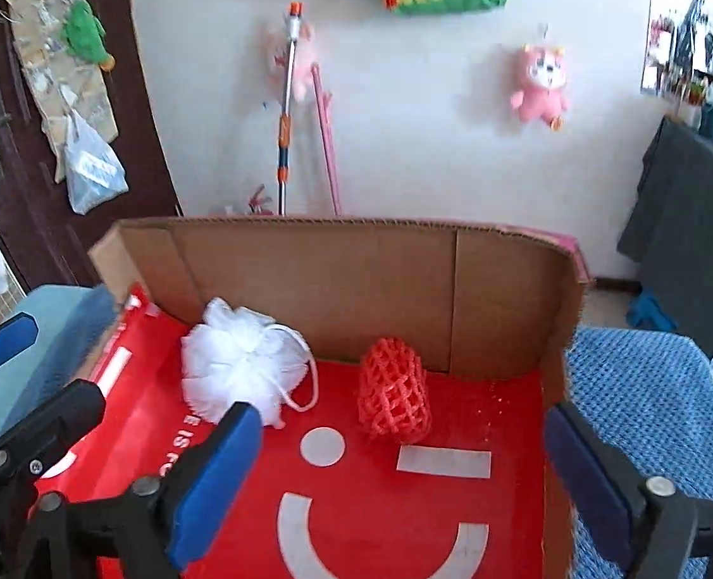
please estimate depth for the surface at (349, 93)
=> approx. 43.7 inches
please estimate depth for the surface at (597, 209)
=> approx. 44.8 inches
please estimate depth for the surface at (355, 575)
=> approx. 7.6 inches
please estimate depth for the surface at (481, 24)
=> approx. 34.1 inches
